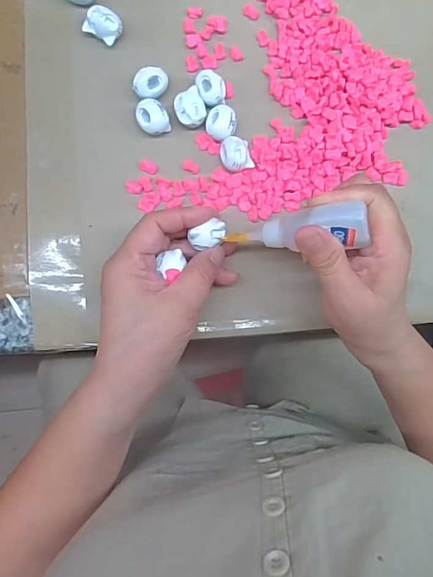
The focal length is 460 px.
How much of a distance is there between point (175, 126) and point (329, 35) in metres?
0.144

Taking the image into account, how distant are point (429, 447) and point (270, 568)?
0.163 metres

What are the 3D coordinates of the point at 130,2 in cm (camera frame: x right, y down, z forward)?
(-6.6, -22.3, 35.3)

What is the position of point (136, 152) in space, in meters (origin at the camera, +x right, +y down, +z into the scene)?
(-0.058, -0.101, 0.341)

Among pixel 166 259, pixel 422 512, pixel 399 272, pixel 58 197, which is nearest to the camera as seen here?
pixel 422 512

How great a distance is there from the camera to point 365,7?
0.361m

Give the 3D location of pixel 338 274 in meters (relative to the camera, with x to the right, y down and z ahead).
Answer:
(0.072, -0.009, 0.262)

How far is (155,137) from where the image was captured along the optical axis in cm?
34.1

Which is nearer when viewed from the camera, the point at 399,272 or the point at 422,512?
the point at 422,512

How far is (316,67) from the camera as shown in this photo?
0.346 m

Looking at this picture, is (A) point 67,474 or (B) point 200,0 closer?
(A) point 67,474

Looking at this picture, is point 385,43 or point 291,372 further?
point 291,372

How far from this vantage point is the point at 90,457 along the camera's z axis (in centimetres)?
28.7

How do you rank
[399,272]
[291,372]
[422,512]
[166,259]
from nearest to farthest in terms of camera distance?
[422,512] < [399,272] < [166,259] < [291,372]

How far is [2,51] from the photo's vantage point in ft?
1.142

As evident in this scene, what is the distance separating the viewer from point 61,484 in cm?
28.5

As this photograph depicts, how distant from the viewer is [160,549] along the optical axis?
0.238 metres

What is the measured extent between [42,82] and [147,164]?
10.3 centimetres

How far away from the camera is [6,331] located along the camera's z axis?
0.337 meters

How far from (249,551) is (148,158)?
25.9cm

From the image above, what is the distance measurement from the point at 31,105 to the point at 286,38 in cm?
20.2

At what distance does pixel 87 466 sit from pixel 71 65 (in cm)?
28.5

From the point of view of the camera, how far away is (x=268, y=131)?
1.133ft
